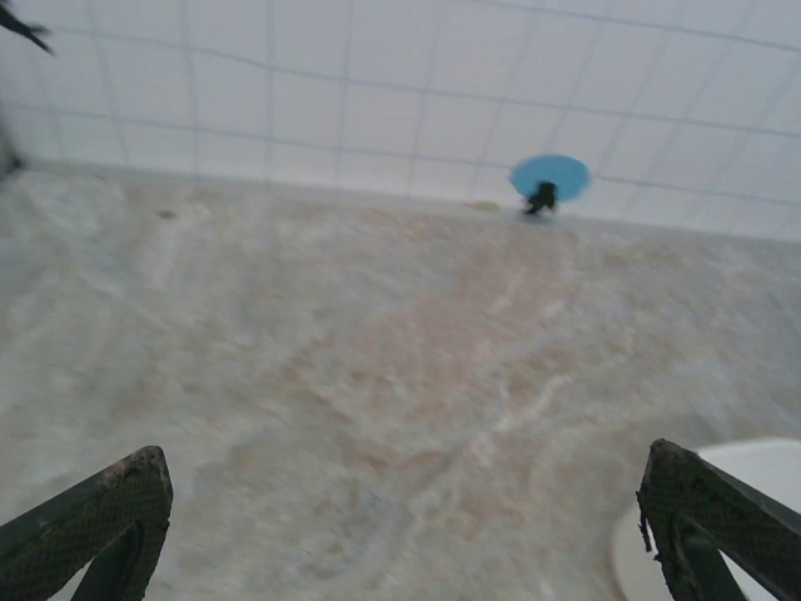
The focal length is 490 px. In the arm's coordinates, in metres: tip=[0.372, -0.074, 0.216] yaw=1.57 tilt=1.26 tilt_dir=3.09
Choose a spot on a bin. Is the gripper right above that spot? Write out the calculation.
Bin: pixel (764, 462)
Going straight down, the gripper lands: below the image
Gap right in the image ≈ 0.248 m
Gap up in the image ≈ 0.097 m
Image right, in the arm's axes = (cos(yaw), sin(yaw)) = (cos(1.57), sin(1.57)) = (0.001, 1.000)
Image up, in the arm's axes = (-sin(yaw), cos(yaw)) = (-1.000, 0.001)
Move = gap right × image right + gap up × image up = 0.248 × (0.001, 1.000) + 0.097 × (-1.000, 0.001) = (-0.097, 0.248) m
New position = tip + move = (0.372, -0.074) + (-0.097, 0.248) = (0.275, 0.174) m
Distance to move = √((-0.097)² + 0.248²) = 0.266 m
Lined up (within 0.02 m)? 0.266 ≥ 0.02, so no
